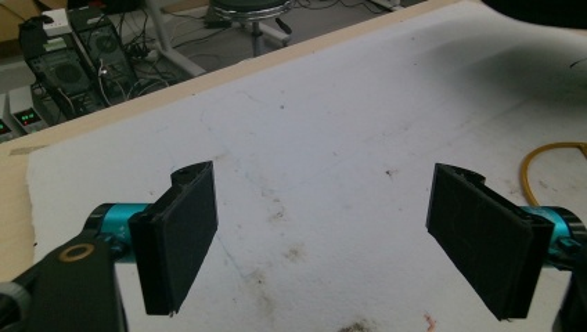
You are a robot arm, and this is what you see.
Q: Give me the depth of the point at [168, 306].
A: It's 0.070 meters away.
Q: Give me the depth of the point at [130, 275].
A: It's 0.233 meters away.
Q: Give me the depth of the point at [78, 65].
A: It's 1.186 meters away.
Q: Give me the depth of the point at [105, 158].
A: It's 0.323 meters away.
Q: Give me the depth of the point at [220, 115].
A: It's 0.369 meters away.
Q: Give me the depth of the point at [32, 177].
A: It's 0.307 meters away.
